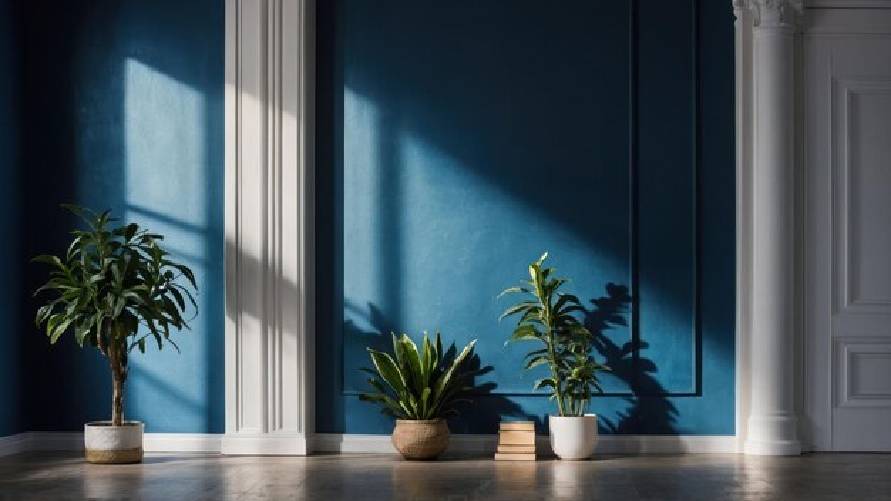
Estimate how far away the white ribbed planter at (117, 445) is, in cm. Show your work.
Edge pixels: (83, 442), (143, 442)
Real size ~ 30.5 cm
Size in the image = 143 - 83 = 60 px
Focal length ~ 1300 px
Distance from the camera = focal length * real size / size in the image = 1300 * 30.5 / 60 = 660.8 cm
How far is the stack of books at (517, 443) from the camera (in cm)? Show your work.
Edge pixels: (496, 446), (536, 446)
Real size ~ 20.7 cm
Size in the image = 536 - 496 = 40 px
Distance from the camera = focal length * real size / size in the image = 1300 * 20.7 / 40 = 672.8 cm
